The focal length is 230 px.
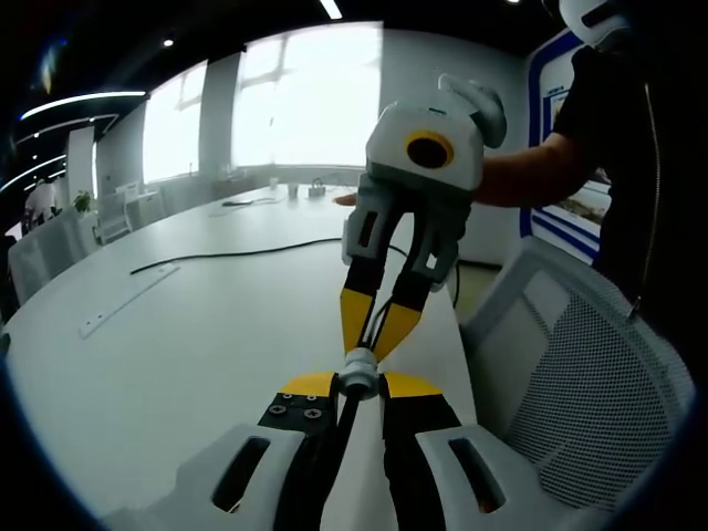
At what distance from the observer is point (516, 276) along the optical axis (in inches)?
10.16

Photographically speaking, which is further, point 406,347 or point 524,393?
point 406,347

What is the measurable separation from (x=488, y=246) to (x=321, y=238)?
2.231 metres

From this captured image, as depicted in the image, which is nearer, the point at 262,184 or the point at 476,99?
the point at 476,99

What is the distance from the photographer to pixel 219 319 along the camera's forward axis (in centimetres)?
29.3

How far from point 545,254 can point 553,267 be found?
0.020m

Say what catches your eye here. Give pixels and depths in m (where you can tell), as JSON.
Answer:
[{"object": "gland", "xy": [358, 370], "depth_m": 0.113}, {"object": "mesh chair", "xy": [576, 365]}]

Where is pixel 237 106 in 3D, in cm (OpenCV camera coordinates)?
(-149.3, -198.8, 209.8)

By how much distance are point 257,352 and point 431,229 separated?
235 millimetres

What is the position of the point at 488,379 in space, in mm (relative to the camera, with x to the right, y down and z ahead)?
(158, 136, 228)

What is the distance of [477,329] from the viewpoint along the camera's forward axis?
0.969 ft

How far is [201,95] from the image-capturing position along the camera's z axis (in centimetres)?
202.1

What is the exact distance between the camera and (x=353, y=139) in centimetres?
213.2

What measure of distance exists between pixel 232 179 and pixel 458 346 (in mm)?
2943

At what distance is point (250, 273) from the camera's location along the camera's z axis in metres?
0.423

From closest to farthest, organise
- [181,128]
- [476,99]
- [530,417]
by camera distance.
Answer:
1. [476,99]
2. [530,417]
3. [181,128]

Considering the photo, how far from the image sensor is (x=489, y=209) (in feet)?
6.883

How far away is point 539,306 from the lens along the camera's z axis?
209 millimetres
